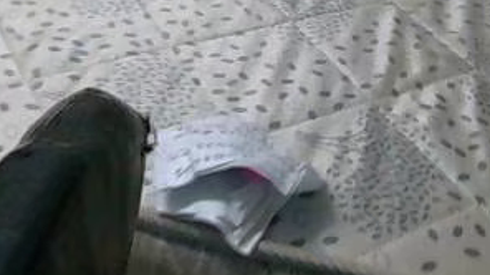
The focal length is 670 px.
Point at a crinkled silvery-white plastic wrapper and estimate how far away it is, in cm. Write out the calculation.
Position in the image: (220, 174)
Edge pixels: (157, 144), (282, 206)
Size in the image = √((282 − 157)² + (206 − 144)²) = 140 px
Actual size ≈ 7.5 cm
Depth = focal length × actual size / size in the image = 670 × 7.5 / 140 = 35.9 cm
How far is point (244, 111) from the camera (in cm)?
42.4
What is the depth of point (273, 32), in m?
0.496
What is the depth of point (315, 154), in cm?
40.3
